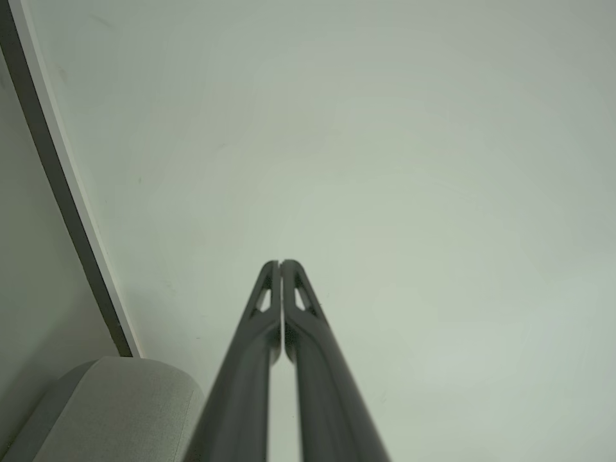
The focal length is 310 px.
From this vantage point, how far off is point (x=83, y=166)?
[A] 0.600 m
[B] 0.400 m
A
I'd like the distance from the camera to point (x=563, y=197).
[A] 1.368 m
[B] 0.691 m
B
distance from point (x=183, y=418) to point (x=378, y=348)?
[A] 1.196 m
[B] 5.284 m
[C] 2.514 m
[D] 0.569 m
D
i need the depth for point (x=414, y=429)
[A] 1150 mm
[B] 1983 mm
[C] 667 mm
A
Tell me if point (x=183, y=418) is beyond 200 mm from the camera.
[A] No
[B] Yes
B
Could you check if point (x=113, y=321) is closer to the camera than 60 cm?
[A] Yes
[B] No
B
